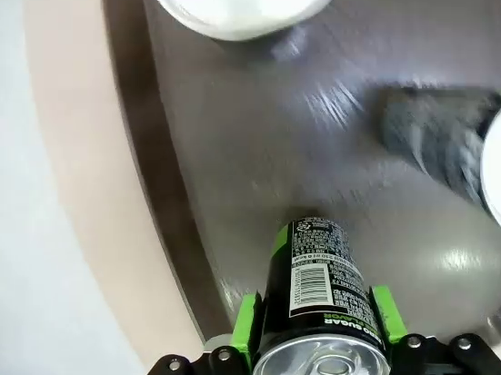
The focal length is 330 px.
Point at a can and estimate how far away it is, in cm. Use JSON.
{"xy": [320, 359], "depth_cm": 10.9}
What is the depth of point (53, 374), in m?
0.298
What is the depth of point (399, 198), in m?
0.221
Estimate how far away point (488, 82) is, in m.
0.191
